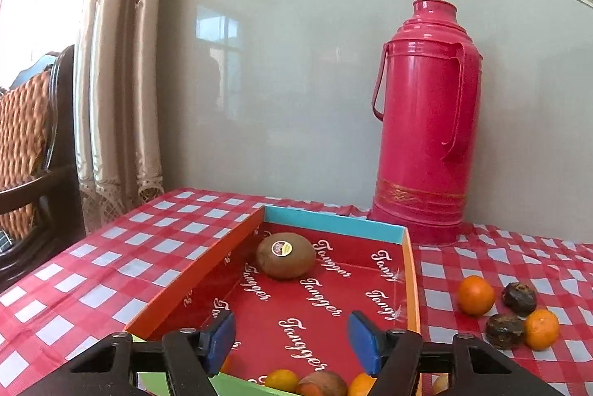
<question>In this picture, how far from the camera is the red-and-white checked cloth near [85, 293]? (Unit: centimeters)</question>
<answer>Estimated at 27.6 cm.</answer>
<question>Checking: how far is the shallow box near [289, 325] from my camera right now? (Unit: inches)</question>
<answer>The depth is 10.2 in.</answer>
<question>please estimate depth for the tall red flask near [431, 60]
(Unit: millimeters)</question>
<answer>Roughly 317 mm.</answer>
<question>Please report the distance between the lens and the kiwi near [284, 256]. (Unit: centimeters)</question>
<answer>It's 30.1 cm away.</answer>
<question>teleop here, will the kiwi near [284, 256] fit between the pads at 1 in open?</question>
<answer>no</answer>
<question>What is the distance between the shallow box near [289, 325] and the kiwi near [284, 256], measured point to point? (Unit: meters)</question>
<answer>Roughly 0.071 m.</answer>
